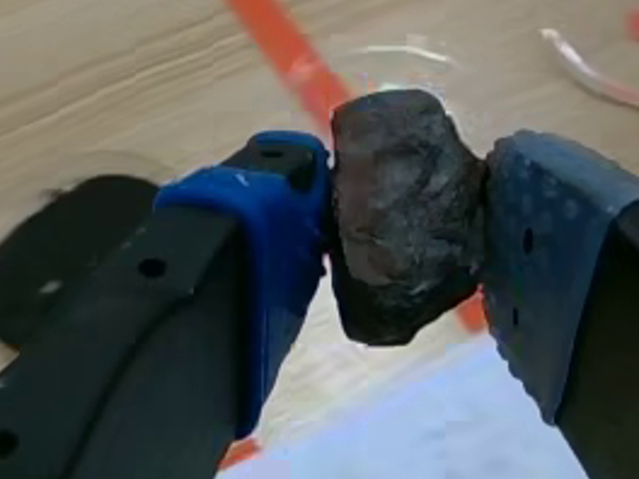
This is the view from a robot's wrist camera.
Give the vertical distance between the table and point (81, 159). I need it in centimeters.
0.0 cm
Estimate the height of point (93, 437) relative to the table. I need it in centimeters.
22.2 cm
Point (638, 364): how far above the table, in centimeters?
20.1 cm
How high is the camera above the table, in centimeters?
30.0 cm
